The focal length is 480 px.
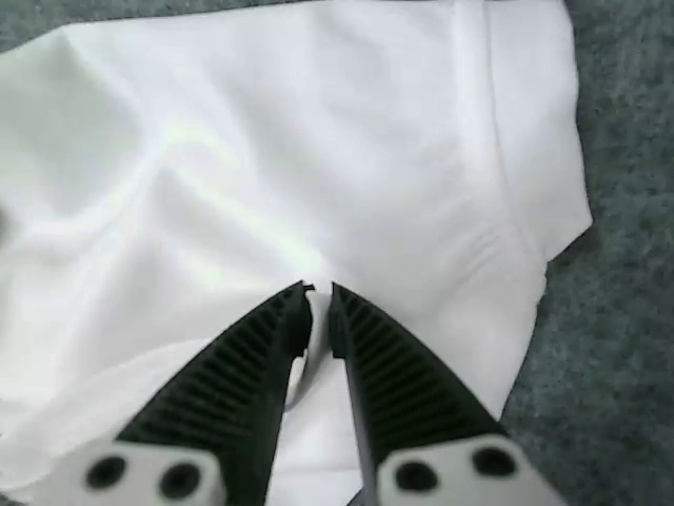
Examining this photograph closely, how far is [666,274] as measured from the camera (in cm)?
17.2

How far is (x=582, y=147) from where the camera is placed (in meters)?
0.17

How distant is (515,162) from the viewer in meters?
0.15

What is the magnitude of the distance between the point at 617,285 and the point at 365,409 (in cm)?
13.0

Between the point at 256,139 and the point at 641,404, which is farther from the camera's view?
the point at 641,404

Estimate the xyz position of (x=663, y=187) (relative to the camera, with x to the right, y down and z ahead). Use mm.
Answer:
(117, -20, 168)

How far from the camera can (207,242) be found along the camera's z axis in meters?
0.16

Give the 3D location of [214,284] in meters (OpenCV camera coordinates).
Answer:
(-0.038, 0.013, 0.160)

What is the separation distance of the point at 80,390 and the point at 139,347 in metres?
0.03

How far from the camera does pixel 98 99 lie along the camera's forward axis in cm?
16.1

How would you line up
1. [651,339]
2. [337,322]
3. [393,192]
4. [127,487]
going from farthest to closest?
[651,339]
[393,192]
[337,322]
[127,487]

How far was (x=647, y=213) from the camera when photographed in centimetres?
17.0

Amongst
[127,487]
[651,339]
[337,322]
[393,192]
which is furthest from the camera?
[651,339]

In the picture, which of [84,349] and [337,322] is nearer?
[337,322]

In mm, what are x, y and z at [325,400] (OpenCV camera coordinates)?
(-1, 50, 155)

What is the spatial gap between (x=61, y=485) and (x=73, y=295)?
4.03 inches

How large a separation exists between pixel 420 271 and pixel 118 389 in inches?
4.28

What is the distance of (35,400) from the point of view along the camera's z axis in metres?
0.16

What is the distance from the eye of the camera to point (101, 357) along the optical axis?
0.16 metres

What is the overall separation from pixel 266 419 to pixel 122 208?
0.10 meters

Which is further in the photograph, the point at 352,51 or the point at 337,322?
the point at 352,51

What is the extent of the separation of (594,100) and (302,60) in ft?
0.33

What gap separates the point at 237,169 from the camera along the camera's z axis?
157 millimetres
